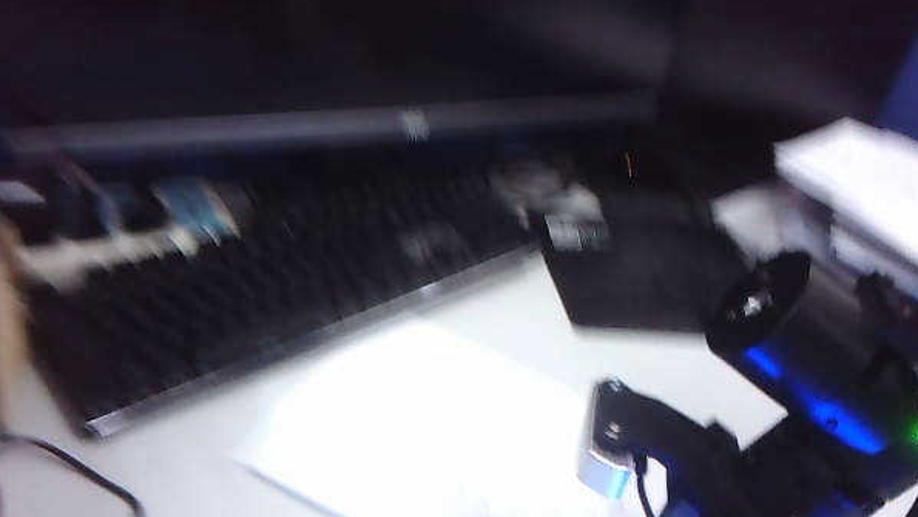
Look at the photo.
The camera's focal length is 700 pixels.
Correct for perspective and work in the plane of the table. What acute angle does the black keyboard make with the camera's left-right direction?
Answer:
Roughly 42 degrees.
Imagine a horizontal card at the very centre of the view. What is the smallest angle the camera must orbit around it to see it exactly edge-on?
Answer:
Roughly 34 degrees.
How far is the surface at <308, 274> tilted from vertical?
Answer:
Roughly 85 degrees.
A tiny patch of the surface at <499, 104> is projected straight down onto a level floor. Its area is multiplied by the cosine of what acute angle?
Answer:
Roughly 86 degrees.
